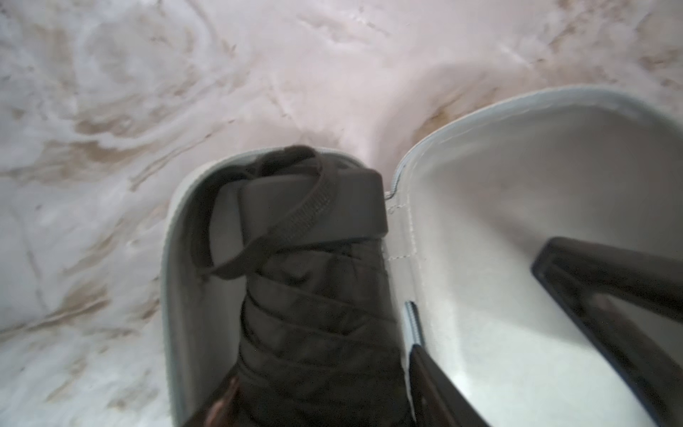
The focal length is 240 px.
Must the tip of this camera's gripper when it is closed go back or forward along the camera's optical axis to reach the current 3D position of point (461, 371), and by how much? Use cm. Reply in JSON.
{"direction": "forward", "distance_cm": 2.4}

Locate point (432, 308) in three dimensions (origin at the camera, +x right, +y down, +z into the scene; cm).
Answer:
(4.7, 4.0, 11.9)

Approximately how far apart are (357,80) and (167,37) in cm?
9.0

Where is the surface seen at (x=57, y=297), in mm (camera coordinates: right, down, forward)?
(-119, 30, 102)

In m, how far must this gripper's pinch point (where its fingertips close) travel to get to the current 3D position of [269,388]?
0.036

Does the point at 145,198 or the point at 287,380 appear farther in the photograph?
the point at 145,198

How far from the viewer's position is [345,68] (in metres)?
0.120

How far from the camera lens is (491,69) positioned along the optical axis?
12.8 centimetres

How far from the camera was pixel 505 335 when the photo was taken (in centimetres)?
12.2

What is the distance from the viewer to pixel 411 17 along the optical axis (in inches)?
4.91

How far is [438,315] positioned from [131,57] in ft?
0.603

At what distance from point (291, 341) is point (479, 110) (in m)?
0.134

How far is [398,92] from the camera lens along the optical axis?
122mm

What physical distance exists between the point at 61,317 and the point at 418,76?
0.637 feet

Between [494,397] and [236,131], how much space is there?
17.7cm

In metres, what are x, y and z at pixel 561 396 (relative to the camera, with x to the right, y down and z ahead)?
(0.117, 0.085, 0.124)

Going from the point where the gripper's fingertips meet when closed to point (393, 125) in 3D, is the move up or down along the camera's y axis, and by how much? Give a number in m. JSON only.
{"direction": "up", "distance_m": 0.096}

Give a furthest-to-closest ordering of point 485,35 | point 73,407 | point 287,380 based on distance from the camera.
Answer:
point 485,35 → point 73,407 → point 287,380

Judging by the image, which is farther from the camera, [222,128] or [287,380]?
[222,128]

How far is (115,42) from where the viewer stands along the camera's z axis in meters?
0.109

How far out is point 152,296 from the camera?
106 millimetres

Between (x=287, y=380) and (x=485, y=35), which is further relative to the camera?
(x=485, y=35)

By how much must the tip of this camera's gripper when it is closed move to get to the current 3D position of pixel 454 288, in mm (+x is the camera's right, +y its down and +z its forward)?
(59, -19, 25)

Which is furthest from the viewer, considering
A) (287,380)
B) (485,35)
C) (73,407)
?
(485,35)

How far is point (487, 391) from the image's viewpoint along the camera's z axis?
0.395ft

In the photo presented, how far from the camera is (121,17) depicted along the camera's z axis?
0.109 m

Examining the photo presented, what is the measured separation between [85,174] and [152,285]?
0.177 ft
